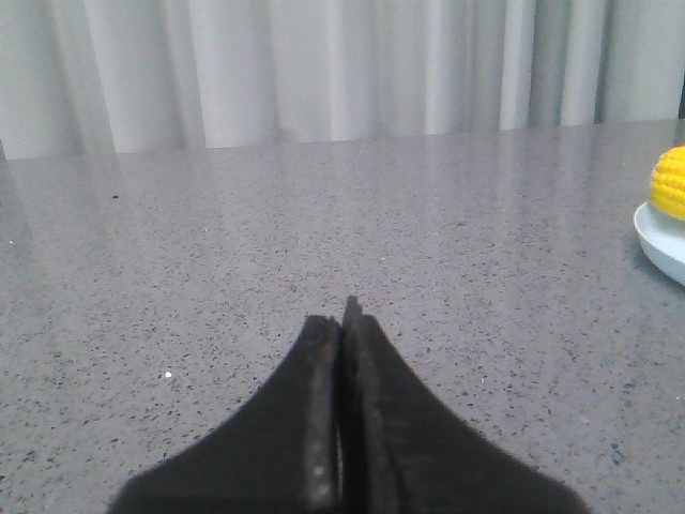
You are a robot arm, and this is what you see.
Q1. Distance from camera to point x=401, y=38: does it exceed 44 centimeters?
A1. yes

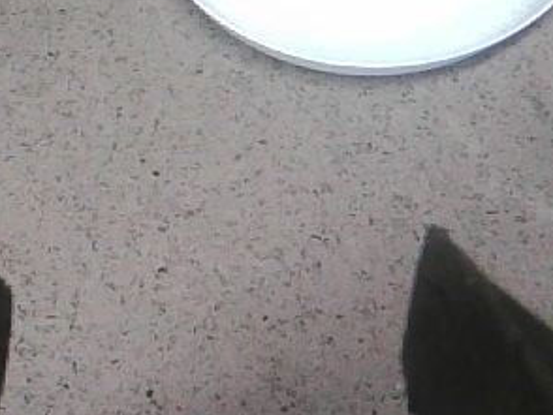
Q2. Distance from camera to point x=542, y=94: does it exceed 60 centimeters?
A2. no

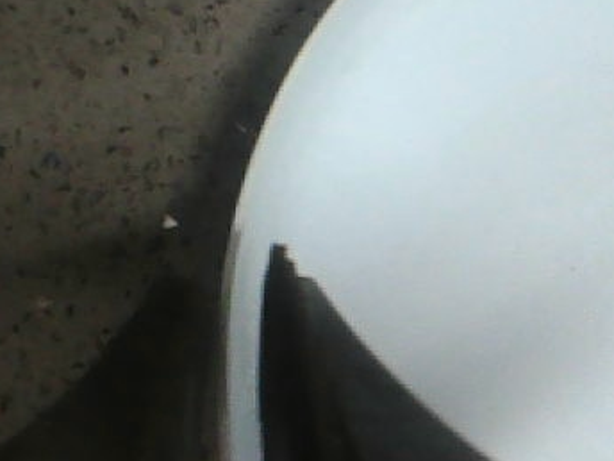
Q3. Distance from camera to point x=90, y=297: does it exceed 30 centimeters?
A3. no

